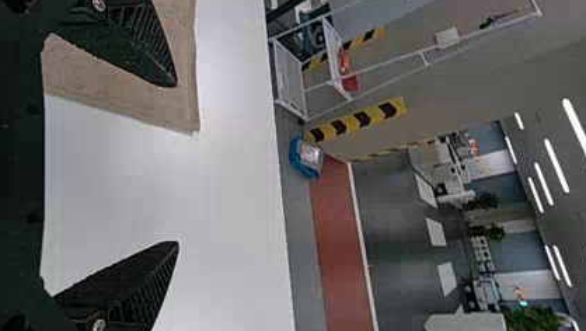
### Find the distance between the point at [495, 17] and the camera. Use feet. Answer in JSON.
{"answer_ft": 5.3}

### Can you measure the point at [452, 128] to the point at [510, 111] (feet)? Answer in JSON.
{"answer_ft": 1.4}

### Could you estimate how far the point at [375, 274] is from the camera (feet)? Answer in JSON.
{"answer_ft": 9.8}

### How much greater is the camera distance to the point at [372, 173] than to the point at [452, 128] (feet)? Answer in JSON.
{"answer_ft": 4.4}

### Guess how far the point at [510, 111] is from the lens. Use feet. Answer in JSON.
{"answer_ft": 7.4}

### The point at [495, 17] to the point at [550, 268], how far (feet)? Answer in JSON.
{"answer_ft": 41.7}

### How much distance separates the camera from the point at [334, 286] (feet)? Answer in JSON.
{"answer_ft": 7.3}

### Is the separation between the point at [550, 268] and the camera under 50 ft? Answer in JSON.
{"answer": true}

